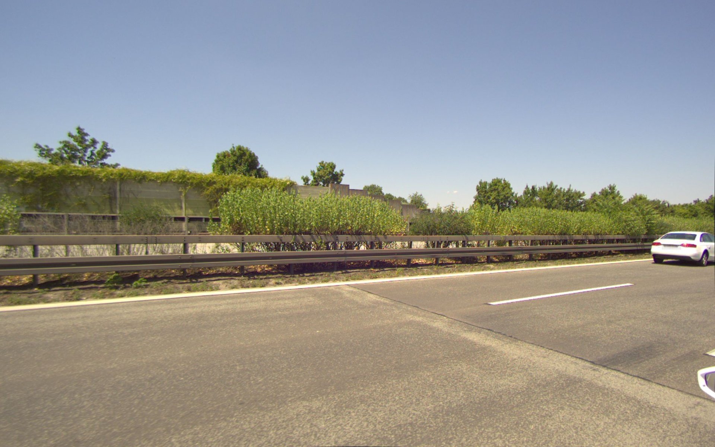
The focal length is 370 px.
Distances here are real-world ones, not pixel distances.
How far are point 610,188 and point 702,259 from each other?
54.0 metres

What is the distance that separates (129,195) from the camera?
25133 millimetres

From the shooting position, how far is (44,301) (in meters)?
6.70

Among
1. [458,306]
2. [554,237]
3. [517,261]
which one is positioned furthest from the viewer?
[554,237]

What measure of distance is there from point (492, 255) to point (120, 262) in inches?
504

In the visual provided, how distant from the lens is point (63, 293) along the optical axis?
23.2 ft

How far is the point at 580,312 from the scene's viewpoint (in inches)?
256

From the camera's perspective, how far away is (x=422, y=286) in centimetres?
911

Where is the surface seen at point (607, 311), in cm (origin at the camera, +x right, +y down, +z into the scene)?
(446, 147, 662)

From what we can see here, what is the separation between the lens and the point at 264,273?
31.8 feet

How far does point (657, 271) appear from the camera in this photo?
12685 mm

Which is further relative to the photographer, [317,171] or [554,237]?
[317,171]

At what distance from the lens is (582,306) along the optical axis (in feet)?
23.0

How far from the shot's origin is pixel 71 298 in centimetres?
692

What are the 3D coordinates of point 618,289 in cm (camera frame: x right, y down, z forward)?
(622, 147, 884)

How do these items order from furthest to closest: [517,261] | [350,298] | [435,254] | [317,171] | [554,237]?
[317,171] → [554,237] → [517,261] → [435,254] → [350,298]

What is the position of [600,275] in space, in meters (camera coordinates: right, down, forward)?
(7.52, 1.49, 11.49)

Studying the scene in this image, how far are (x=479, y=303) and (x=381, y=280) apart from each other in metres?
3.21

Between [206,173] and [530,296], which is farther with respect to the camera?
[206,173]

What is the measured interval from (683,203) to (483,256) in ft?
286

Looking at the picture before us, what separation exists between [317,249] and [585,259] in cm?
1290

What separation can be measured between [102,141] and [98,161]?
7.01 ft

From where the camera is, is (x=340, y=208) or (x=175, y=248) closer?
(x=175, y=248)
